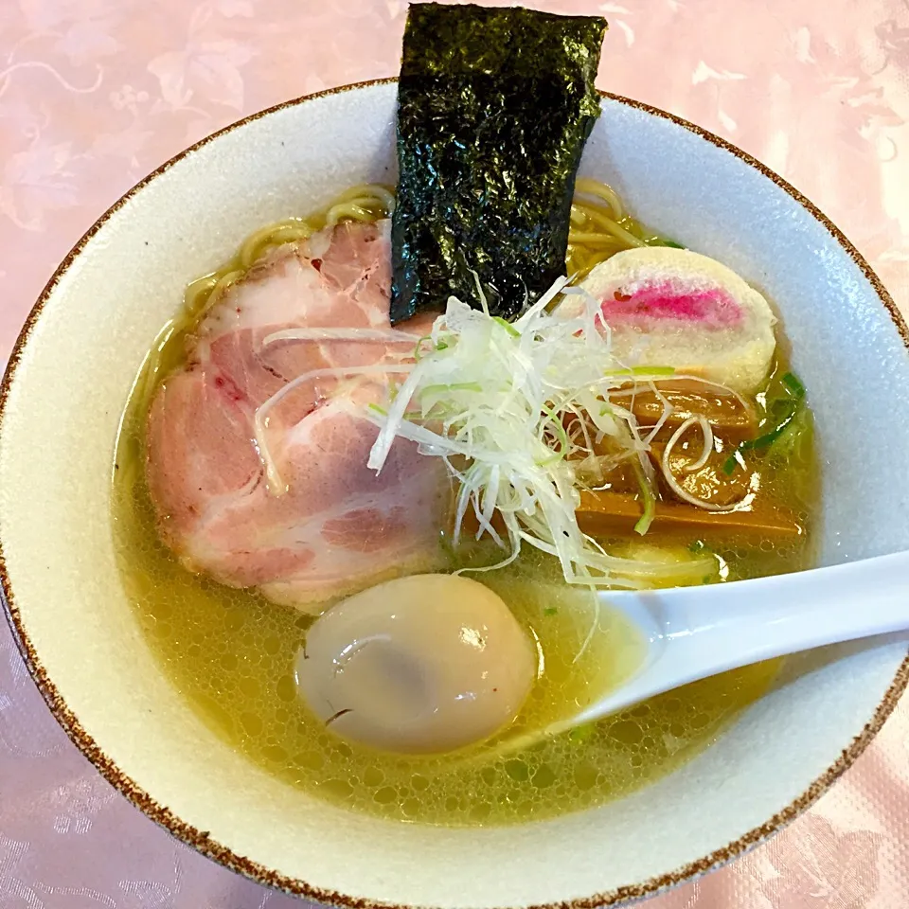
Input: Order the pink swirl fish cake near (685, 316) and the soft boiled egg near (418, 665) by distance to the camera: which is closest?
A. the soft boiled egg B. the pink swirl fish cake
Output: A
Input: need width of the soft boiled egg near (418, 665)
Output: 4 centimetres
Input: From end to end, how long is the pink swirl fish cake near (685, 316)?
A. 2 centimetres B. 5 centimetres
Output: B
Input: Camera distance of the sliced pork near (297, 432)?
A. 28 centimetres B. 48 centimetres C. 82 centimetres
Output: A
